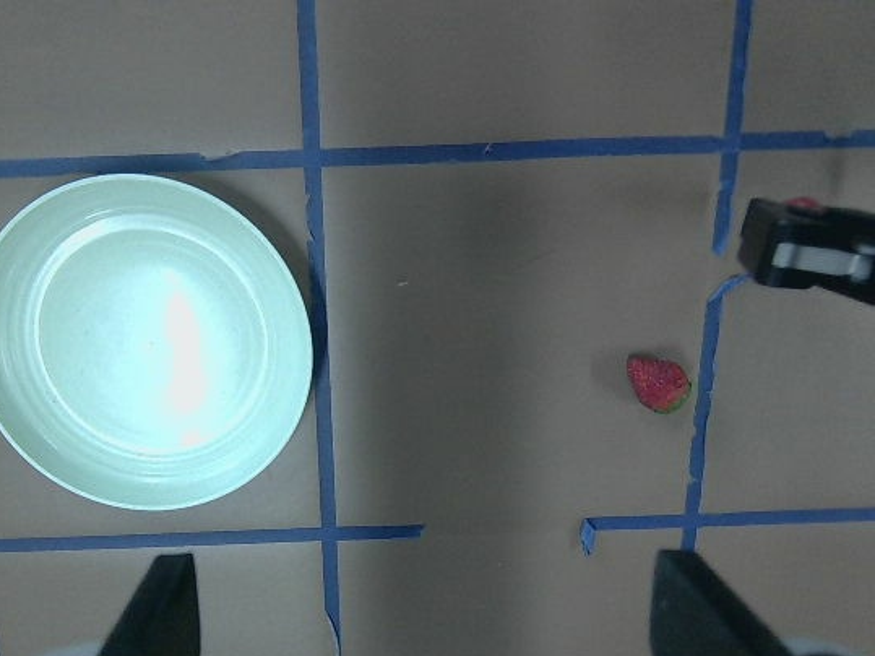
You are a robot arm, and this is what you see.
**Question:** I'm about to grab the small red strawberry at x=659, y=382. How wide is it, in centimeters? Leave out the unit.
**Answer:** 3.3

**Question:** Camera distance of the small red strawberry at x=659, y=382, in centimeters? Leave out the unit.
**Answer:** 45.0

